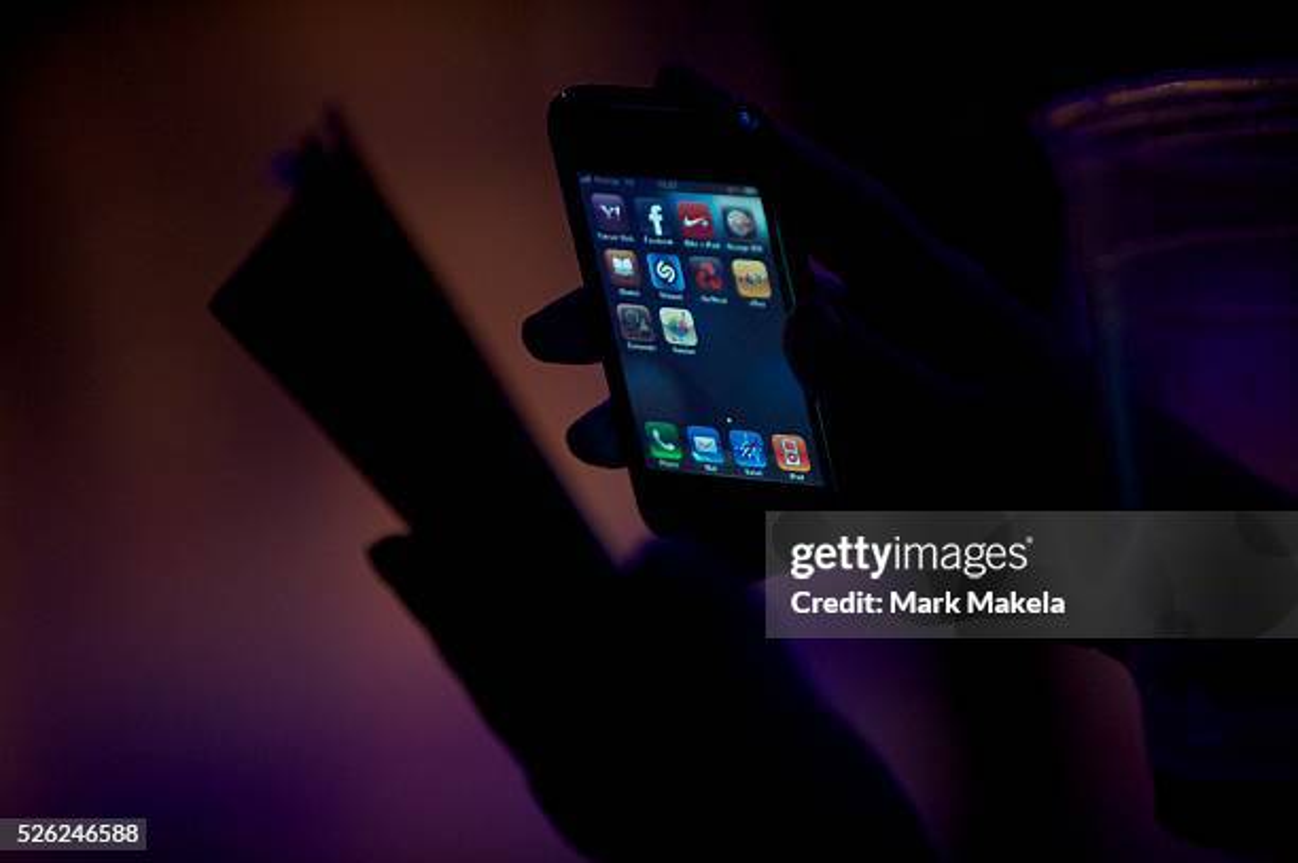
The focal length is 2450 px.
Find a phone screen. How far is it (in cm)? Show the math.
Location: (703, 327)
Endpoints: (645, 179), (760, 480)
Size in the image = √((760 - 645)² + (480 - 179)²) = 322 px
Real size ≈ 7.6 cm
Distance = focal length × real size / size in the image = 2450 × 7.6 / 322 = 57.8 cm
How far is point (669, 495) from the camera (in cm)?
60.3
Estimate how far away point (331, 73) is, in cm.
64.7
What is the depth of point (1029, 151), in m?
0.58
